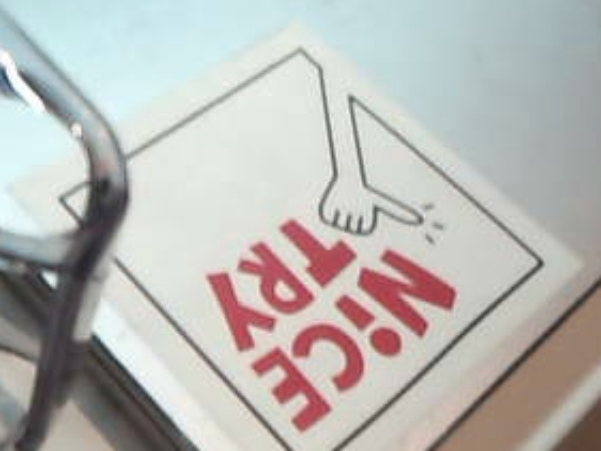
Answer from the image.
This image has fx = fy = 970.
Using depth, how far is pixel (405, 135) from the white sticker @ (313, 274)?

I get 48 mm.

Using depth, how far is pixel (150, 298) from pixel (418, 80)?

I get 94 mm.

Using depth, how far is pixel (1, 142) from pixel (270, 167)?

I get 61 mm.

Using depth, how far is pixel (110, 321) from pixel (182, 193)?

I get 36 mm.

Compare pixel (418, 80) with the white sticker @ (313, 274): which one is closer to the camera?

The white sticker @ (313, 274) is the nearer one.

What's the distance from my viewpoint to pixel (110, 321)?

191 mm.

am i right that pixel (405, 135) is further from camera than pixel (150, 298)

yes

Estimate the camera's range to pixel (270, 167).

Somewhere near 221 mm.

